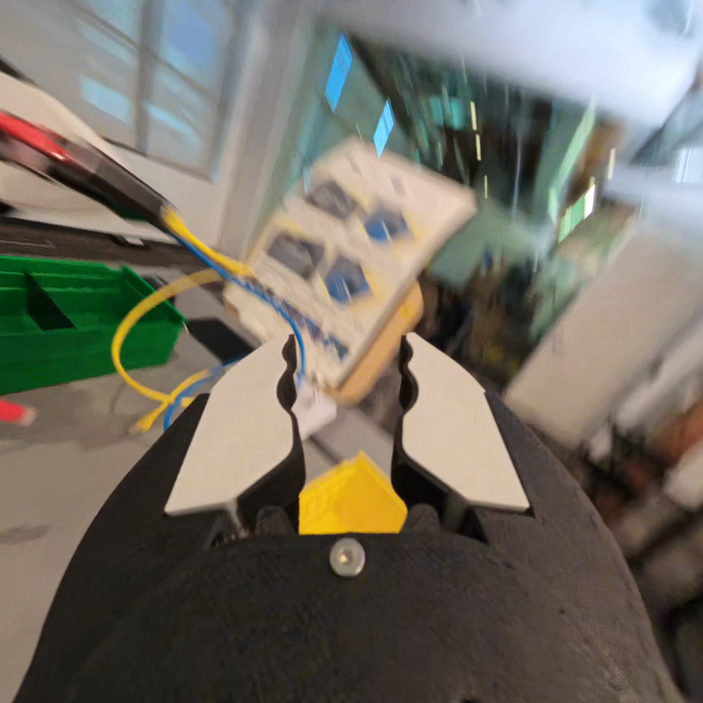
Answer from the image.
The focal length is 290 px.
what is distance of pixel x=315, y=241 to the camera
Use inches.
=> 20.9 inches
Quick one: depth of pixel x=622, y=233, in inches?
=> 123.0 inches
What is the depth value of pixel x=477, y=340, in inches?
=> 158.1 inches
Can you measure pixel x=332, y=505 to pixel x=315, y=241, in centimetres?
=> 43.8 centimetres
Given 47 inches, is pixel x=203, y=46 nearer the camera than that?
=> no
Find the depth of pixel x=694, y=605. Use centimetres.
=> 156.3 centimetres
